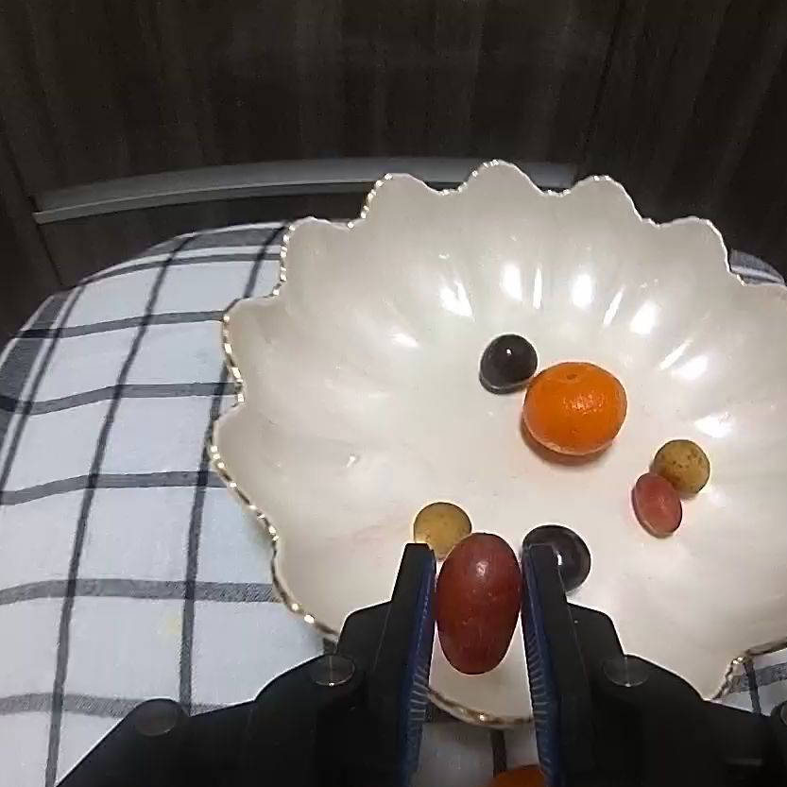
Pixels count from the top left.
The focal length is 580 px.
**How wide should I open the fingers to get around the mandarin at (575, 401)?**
About 4.7 centimeters

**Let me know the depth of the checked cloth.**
About 21.1 centimeters

